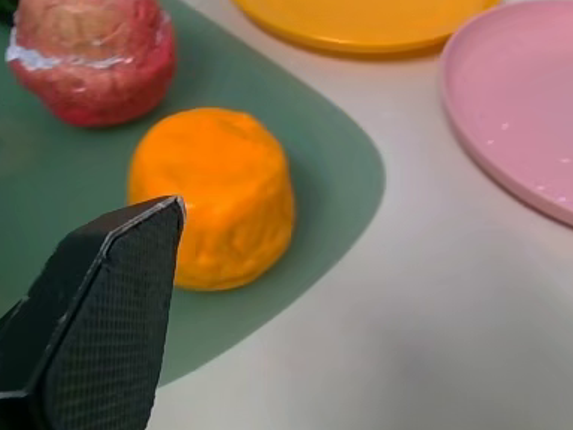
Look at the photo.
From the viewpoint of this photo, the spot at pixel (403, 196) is 27.9 centimeters away.
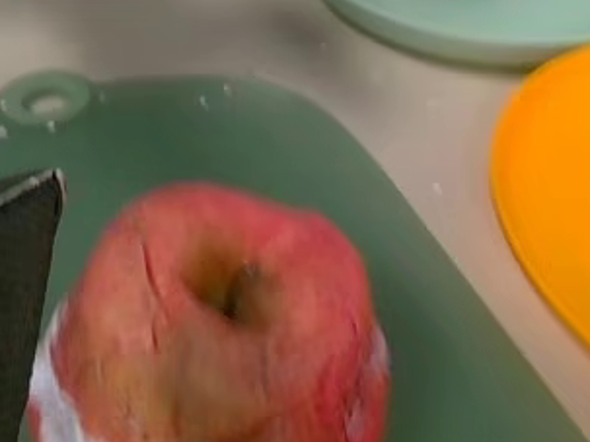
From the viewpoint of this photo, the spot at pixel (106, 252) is 16.3 centimeters away.
